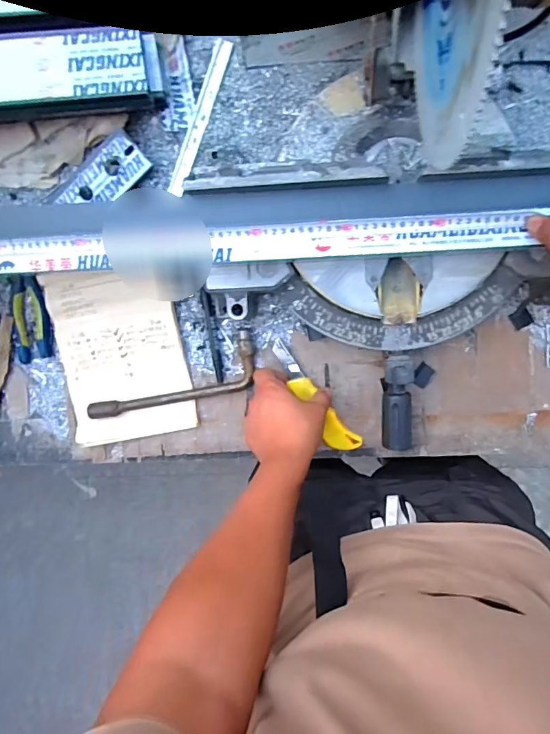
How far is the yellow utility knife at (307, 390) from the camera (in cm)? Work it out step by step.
Edges: (273, 343), (358, 449)
Physical size across the line of sight: about 19.0 cm
Size in the image = sqrt((358 - 273)^2 + (449 - 343)^2) = 136 px
Focal length: about 450 px
Distance = focal length * physical size / size in the image = 450 * 19.0 / 136 = 62.9 cm
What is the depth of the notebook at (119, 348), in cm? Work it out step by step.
Edges: (100, 272), (137, 439)
Physical size across the line of sight: about 24.5 cm
Size in the image = sqrt((137 - 100)^2 + (439 - 272)^2) = 171 px
Distance = focal length * physical size / size in the image = 450 * 24.5 / 171 = 64.5 cm
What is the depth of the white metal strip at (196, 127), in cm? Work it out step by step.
Edges: (227, 39), (175, 195)
Physical size across the line of sight: about 21.9 cm
Size in the image = sqrt((227 - 175)^2 + (195 - 39)^2) = 164 px
Distance = focal length * physical size / size in the image = 450 * 21.9 / 164 = 60.1 cm
